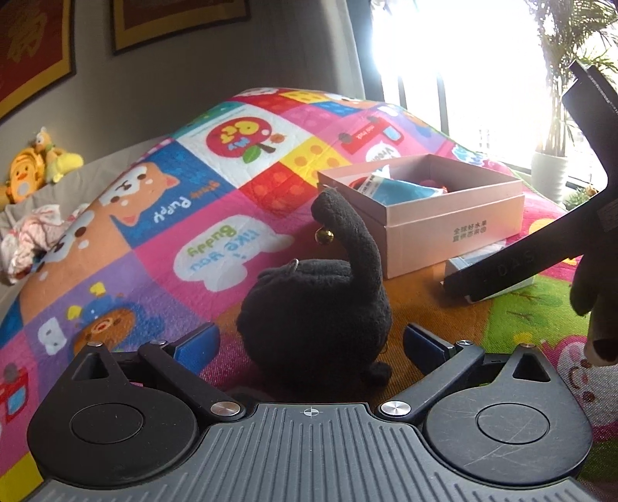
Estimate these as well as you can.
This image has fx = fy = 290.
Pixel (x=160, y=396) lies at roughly 5.9 centimetres from the camera.
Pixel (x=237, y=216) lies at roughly 41.9 centimetres from the camera.
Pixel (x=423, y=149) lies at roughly 58.4 centimetres from the camera.
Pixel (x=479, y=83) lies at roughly 203.6 centimetres from the camera.
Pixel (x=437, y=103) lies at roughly 258.4 centimetres from the camera.
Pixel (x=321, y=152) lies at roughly 51.8 centimetres from the camera.
